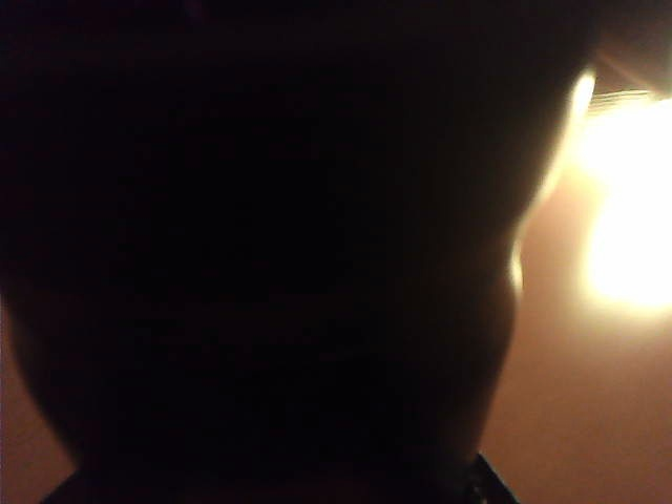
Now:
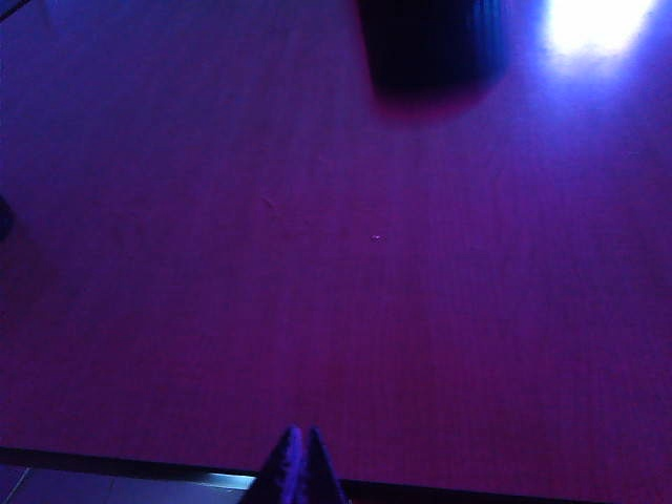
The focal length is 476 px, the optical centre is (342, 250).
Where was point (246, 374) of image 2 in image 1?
out of view
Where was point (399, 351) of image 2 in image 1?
out of view
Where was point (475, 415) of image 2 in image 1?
out of view
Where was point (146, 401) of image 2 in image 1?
out of view
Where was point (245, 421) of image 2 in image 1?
out of view
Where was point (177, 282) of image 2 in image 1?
out of view
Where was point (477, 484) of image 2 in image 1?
out of view
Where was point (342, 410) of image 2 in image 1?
out of view
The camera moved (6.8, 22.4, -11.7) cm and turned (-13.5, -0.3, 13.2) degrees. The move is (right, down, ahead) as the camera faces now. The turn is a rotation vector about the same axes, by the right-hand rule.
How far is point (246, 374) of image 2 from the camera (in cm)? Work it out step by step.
Same point in image 1: out of view, so can't triangulate
Estimated depth ~ 26.8 cm
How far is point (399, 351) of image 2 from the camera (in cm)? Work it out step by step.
Same point in image 1: out of view, so can't triangulate
Estimated depth ~ 26.8 cm
